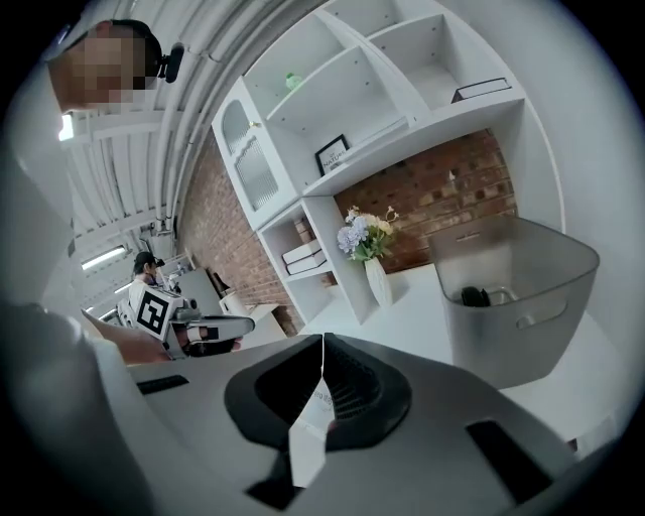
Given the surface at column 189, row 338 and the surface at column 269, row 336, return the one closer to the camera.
The surface at column 189, row 338
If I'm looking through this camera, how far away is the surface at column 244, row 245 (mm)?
1276 mm
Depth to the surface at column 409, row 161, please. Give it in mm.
501 mm
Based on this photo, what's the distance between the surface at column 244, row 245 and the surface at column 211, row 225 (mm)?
688 mm
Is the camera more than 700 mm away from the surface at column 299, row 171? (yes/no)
No
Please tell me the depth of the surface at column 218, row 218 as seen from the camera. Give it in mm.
1366 mm
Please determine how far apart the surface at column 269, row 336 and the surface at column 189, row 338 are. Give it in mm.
1125 mm
